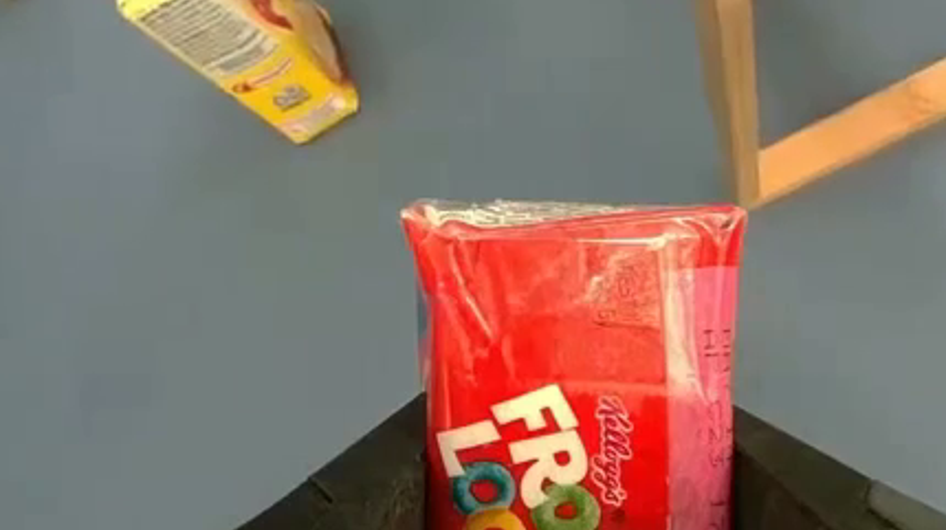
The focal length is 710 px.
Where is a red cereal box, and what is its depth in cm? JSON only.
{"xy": [579, 291], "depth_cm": 8.4}
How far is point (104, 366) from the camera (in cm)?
42.3
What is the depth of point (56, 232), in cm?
46.9
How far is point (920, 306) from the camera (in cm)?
30.1
